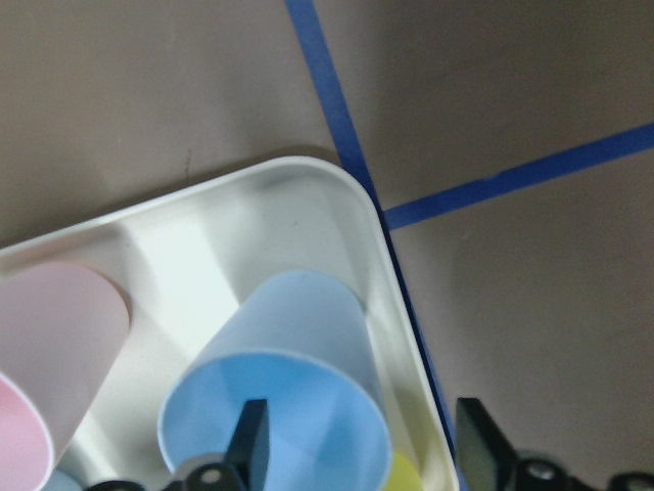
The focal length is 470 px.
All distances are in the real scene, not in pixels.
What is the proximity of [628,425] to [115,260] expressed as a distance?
0.888 feet

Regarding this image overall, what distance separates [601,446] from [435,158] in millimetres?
182

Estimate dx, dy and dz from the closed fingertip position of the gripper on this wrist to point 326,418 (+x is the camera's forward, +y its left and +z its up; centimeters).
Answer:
(3.5, 1.4, -1.3)

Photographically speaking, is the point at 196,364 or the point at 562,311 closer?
the point at 196,364

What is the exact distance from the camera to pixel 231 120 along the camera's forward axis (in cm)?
19.7

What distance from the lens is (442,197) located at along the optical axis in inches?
8.05

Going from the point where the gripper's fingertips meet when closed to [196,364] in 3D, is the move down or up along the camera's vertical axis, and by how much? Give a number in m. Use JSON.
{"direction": "up", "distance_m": 0.019}

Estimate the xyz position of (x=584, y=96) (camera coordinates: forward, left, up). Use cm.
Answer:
(18.5, -9.9, 5.8)

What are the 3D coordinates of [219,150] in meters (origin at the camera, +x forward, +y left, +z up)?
(0.203, 0.048, 0.040)

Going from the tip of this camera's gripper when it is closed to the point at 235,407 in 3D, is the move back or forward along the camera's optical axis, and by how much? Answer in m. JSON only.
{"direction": "forward", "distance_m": 0.034}

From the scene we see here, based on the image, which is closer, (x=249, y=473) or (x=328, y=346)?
(x=249, y=473)

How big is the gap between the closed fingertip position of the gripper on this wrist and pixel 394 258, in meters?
0.078

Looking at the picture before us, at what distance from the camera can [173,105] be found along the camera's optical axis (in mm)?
197

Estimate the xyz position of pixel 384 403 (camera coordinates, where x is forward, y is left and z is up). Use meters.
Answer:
(0.243, -0.028, -0.082)

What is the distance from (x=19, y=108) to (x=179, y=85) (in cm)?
7.2

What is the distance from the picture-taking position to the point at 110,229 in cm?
21.7

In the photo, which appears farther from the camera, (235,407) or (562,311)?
(562,311)

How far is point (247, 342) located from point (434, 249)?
100 millimetres

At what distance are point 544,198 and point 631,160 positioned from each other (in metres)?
0.036

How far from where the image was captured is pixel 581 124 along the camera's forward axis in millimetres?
190

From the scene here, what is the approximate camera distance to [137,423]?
0.853ft

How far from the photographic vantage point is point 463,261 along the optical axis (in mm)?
215

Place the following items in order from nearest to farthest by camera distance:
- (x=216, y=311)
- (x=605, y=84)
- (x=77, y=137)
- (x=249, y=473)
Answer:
(x=249, y=473) → (x=605, y=84) → (x=77, y=137) → (x=216, y=311)

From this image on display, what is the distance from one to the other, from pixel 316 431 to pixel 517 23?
177mm

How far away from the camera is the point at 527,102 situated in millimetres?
188

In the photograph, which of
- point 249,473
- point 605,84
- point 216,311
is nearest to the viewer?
point 249,473

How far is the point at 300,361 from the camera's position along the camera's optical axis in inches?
8.48
